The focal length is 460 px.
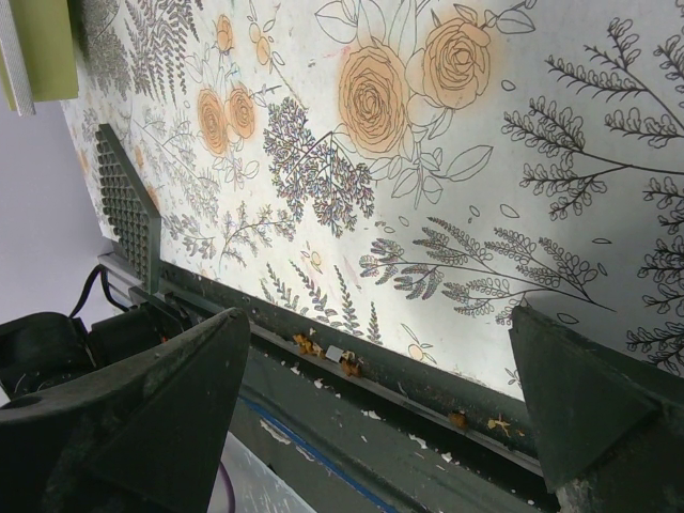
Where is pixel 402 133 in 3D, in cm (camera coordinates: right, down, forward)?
(2.2, -4.4, 16.6)

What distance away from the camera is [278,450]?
35.8 cm

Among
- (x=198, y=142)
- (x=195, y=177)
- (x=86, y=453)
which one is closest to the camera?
(x=86, y=453)

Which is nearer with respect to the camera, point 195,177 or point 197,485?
point 197,485

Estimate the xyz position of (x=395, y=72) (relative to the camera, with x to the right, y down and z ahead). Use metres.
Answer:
(0.019, -0.064, 0.160)

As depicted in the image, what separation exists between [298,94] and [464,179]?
9.7 centimetres

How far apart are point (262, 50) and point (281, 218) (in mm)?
83

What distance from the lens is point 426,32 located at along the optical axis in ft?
0.475

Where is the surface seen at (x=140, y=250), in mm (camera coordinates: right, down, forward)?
(-200, -6, 479)

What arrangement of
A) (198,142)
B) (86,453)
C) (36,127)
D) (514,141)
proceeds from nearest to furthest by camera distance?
(86,453), (514,141), (198,142), (36,127)

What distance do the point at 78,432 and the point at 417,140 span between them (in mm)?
130

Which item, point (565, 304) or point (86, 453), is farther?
point (565, 304)

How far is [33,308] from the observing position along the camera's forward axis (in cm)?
73.2

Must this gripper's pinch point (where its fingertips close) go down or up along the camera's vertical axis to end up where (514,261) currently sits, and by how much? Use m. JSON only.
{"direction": "up", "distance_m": 0.018}

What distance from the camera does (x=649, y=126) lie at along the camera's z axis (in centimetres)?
10.2

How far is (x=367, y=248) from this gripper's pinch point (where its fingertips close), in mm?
58

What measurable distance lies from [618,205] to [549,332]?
0.037 m

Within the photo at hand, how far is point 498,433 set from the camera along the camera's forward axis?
7.63 inches

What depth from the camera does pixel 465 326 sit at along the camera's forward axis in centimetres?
16.9

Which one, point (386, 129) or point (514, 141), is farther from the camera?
point (386, 129)

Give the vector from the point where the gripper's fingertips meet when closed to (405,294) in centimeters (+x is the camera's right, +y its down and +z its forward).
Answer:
(1.4, -0.4, 4.2)

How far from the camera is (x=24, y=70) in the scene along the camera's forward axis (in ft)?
1.335

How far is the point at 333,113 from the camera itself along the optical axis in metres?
0.193

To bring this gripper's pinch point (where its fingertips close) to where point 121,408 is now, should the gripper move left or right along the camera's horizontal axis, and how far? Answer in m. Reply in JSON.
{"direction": "left", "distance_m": 0.050}

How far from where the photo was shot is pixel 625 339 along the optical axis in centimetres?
12.1

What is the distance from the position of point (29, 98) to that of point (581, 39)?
468 millimetres

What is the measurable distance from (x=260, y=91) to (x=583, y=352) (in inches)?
7.70
